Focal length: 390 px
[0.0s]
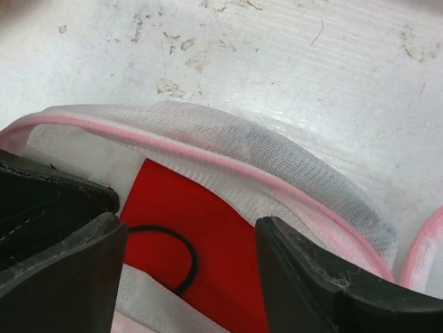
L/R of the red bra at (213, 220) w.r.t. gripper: right
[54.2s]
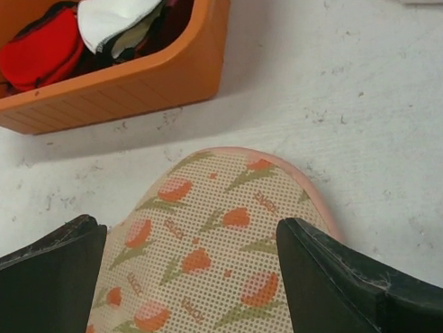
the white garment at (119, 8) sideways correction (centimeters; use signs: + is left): 8.7
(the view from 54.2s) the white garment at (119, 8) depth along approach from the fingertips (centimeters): 36.5
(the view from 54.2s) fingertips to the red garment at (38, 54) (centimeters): 43.5
